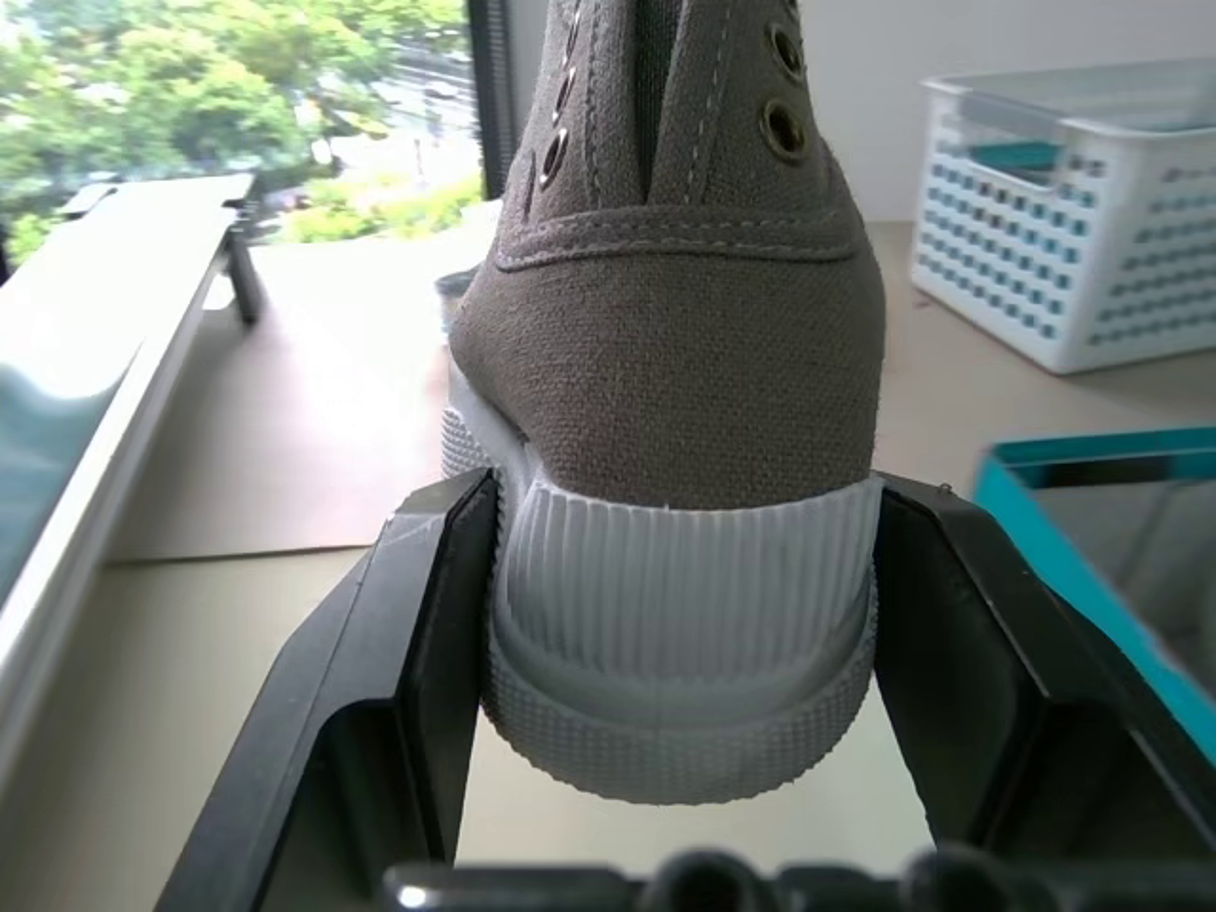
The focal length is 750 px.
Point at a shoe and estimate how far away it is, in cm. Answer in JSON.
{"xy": [669, 323], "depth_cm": 7.1}
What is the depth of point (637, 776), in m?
0.076
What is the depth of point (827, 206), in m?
0.076
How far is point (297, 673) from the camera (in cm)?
6.3
